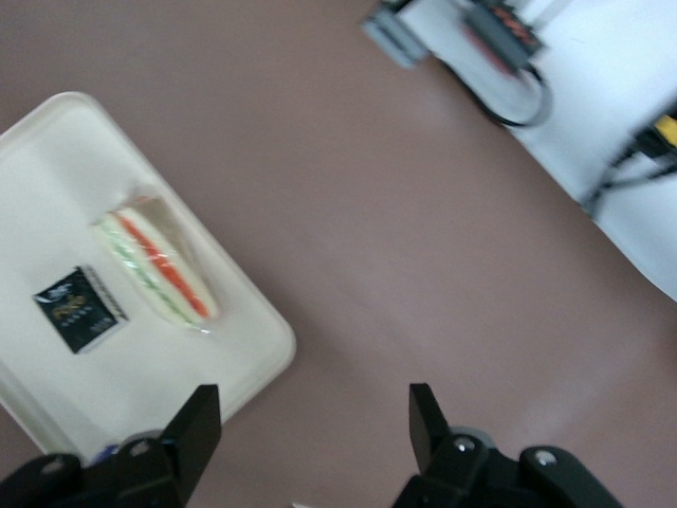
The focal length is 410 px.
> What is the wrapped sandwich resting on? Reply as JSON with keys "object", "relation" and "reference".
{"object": "wrapped sandwich", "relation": "on", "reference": "white tray"}
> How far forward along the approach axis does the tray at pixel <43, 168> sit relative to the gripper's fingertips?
294mm along the approach axis.
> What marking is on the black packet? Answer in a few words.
Small, light-coloured printing
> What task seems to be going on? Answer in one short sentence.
A robot gripper seems to be handling food items on a tray.
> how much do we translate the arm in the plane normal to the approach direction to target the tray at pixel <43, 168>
Translate 314mm to the left and 109mm up.
